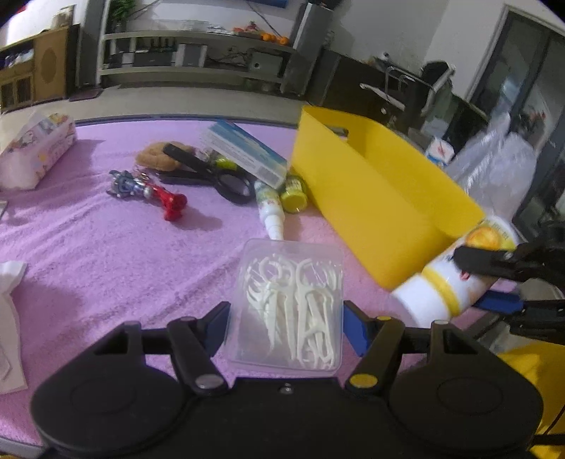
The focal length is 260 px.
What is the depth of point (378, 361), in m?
0.068
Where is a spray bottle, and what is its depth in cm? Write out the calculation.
Location: (269, 208)
Endpoints: (259, 212), (282, 208)
Size in pixels = √((282 - 259)² + (212 - 208)²) = 23 px
Actual size ≈ 2.9 cm
Depth = focal length × actual size / size in pixels = 260 × 2.9 / 23 = 32.8 cm
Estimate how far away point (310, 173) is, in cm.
37.2
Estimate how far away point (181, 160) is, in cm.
31.4
